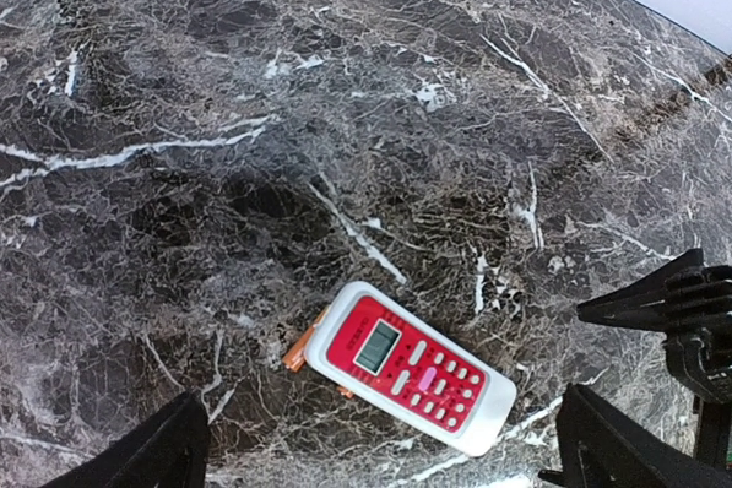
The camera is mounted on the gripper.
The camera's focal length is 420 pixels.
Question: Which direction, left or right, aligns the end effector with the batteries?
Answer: left

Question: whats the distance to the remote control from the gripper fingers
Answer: 13.0 cm

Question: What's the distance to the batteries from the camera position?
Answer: 21.4 cm

